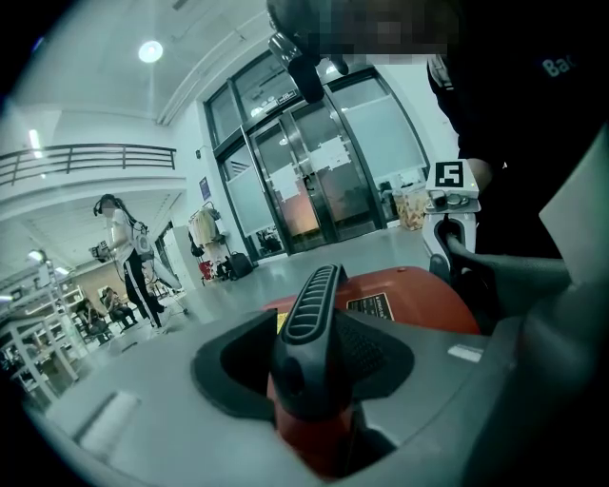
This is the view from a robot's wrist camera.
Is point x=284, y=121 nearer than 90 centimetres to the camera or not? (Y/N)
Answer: N
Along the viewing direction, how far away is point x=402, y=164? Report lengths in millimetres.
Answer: 1735 millimetres
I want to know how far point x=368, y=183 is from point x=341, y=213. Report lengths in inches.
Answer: 24.7 inches
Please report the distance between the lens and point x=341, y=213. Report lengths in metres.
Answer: 2.228 metres
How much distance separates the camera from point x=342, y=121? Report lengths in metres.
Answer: 1.809 metres
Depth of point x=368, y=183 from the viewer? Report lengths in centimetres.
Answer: 195.0 centimetres
